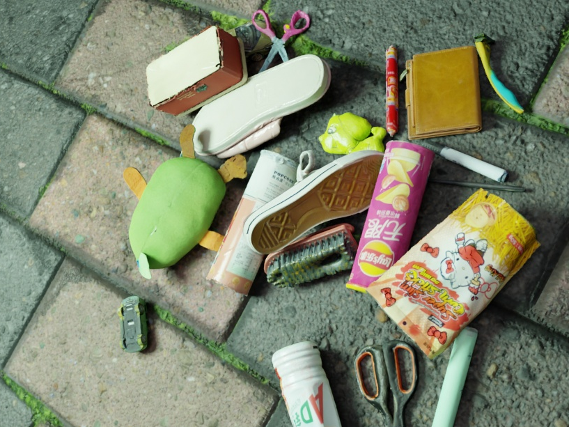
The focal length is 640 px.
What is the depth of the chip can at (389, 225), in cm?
87.9
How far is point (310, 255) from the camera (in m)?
0.904
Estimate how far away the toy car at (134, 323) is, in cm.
103.3
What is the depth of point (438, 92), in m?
0.911
